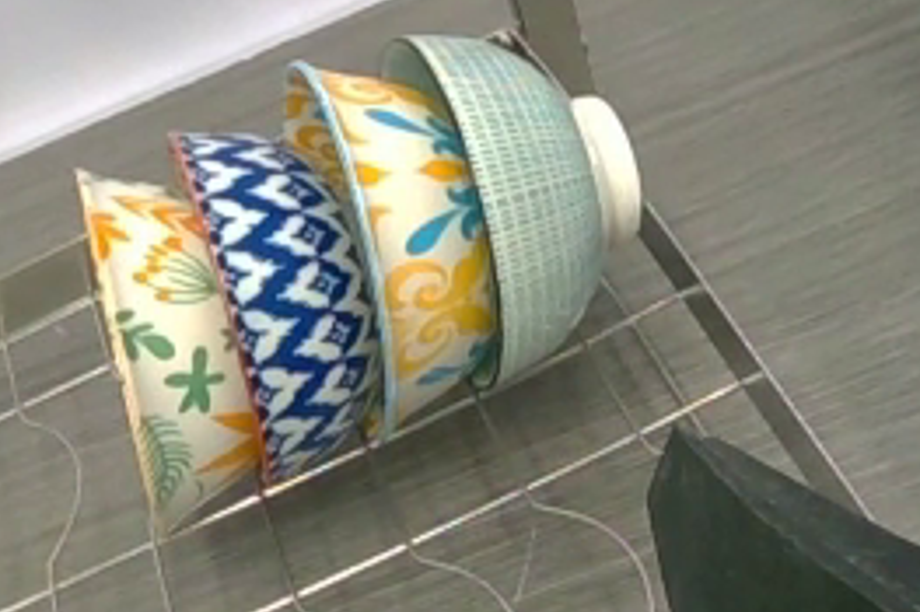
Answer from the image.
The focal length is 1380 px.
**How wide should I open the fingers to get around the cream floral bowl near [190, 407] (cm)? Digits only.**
3.3

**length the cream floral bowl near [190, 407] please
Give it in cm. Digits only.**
9.6

